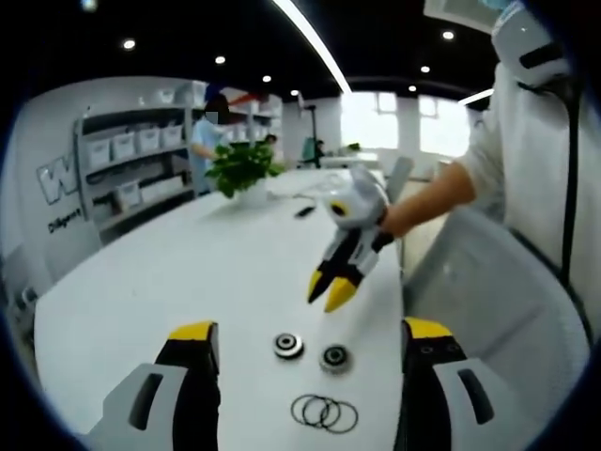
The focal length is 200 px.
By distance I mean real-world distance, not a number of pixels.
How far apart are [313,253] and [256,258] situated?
141 millimetres

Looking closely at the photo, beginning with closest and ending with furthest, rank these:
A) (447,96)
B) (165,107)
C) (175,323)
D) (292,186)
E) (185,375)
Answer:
1. (185,375)
2. (175,323)
3. (292,186)
4. (165,107)
5. (447,96)

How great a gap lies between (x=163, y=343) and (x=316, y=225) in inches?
20.97

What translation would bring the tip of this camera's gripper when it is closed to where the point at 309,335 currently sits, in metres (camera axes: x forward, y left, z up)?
(0.154, -0.002, -0.100)

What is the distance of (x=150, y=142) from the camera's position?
1.502m

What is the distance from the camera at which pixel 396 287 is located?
349mm

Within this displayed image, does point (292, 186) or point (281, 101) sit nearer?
point (292, 186)

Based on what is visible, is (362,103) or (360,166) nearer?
(360,166)

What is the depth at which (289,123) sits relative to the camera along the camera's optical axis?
4924 mm

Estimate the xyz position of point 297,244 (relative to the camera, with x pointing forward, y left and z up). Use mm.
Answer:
(535, 22, -40)

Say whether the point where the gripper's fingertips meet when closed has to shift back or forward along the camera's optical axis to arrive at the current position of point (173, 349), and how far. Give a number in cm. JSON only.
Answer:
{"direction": "back", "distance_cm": 5.0}

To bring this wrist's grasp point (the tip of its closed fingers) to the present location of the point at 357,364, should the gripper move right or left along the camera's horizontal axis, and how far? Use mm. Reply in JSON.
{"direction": "right", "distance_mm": 65}

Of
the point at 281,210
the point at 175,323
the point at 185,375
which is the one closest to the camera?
the point at 185,375

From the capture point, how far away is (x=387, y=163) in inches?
181.18

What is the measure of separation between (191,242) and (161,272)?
0.560 feet

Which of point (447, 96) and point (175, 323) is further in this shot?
point (447, 96)

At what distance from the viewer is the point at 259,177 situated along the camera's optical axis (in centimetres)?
81.6

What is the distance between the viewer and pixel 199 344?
75 millimetres

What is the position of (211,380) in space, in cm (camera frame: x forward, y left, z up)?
(6.3, 4.2, -6.7)

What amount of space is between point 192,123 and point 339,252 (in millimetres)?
2981

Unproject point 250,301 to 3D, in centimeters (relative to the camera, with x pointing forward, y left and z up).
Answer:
(34.4, 10.2, -13.2)

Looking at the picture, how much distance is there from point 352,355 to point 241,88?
461.3 centimetres

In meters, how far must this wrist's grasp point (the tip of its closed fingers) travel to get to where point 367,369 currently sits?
0.172

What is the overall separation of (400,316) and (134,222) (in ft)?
9.250

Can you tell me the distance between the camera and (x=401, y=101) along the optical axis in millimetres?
3896

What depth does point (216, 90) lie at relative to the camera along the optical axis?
2.749 m

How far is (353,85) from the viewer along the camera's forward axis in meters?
4.136
